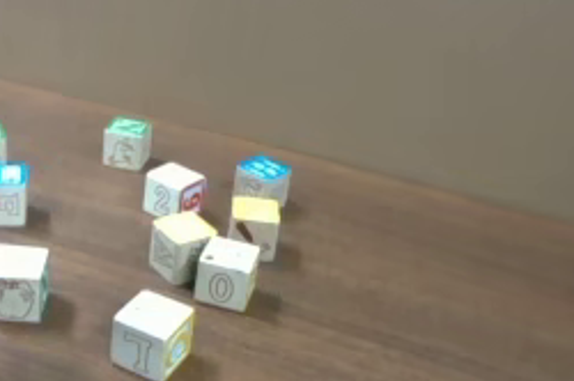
<question>Sweeping a ruler's edge top-to-bottom across the picture, which object does it meet first, the cream oval-marked cube at x=152, y=340 or the small wooden cube at x=14, y=269?</question>
<answer>The small wooden cube.</answer>
<question>To slide the small wooden cube at x=14, y=269 away from the cream oval-marked cube at x=152, y=340, which way do I push it, right or left, from the camera's view?</question>
<answer>Left.</answer>
<question>To slide the small wooden cube at x=14, y=269 until it touches the cream oval-marked cube at x=152, y=340, which way, left or right, must the small wooden cube at x=14, y=269 be pushed as seen in the image?</question>
<answer>Right.</answer>
